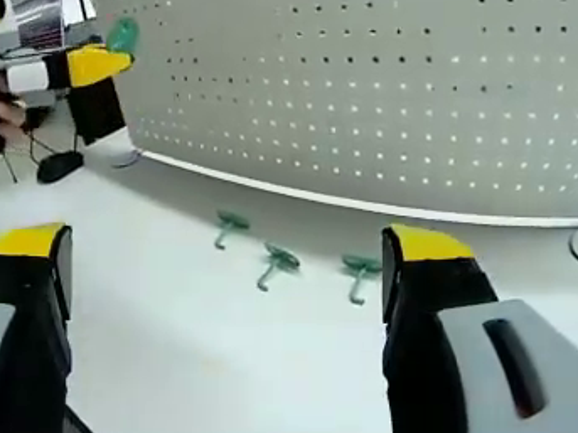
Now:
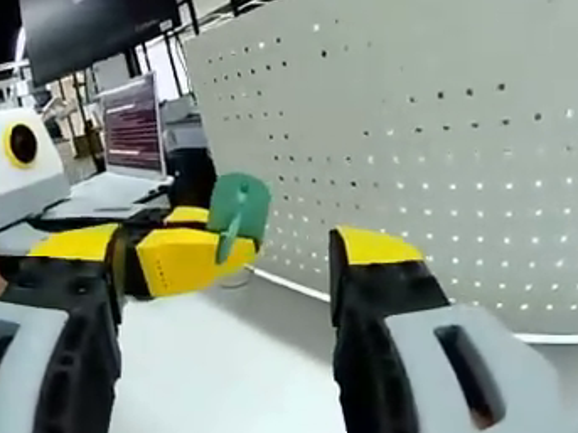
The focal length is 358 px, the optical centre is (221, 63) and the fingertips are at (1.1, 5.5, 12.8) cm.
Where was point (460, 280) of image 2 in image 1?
[344, 167]
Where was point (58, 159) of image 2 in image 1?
[15, 21]
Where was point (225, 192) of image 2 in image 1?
[114, 30]
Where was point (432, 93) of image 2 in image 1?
[312, 6]
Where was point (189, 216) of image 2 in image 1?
[96, 45]
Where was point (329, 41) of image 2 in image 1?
out of view
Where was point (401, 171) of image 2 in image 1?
[282, 69]
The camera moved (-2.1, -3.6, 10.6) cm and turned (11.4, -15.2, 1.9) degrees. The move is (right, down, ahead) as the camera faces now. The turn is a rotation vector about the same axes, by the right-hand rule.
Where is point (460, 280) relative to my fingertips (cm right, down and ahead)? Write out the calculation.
In image 1: (344, 167)
Lens distortion: too large to triangulate
Depth ~ 22.5 cm
Right of the camera ~ 21.8 cm
Down from the camera ~ 19.8 cm
From the fingertips = (right, down, depth) - fingertips = (21.8, 19.8, 22.5) - (1.1, 5.5, 12.8) = (20.7, 14.3, 9.7) cm
Between the fingers? no
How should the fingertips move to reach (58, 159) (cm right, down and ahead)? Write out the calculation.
In image 1: (15, 21)
Lens distortion: too large to triangulate
Depth ~ 19.8 cm
Right of the camera ~ -10.0 cm
Down from the camera ~ 5.9 cm
From the fingertips = (right, down, depth) - fingertips = (-10.0, 5.9, 19.8) - (1.1, 5.5, 12.8) = (-11.1, 0.4, 7.0) cm
Between the fingers? no
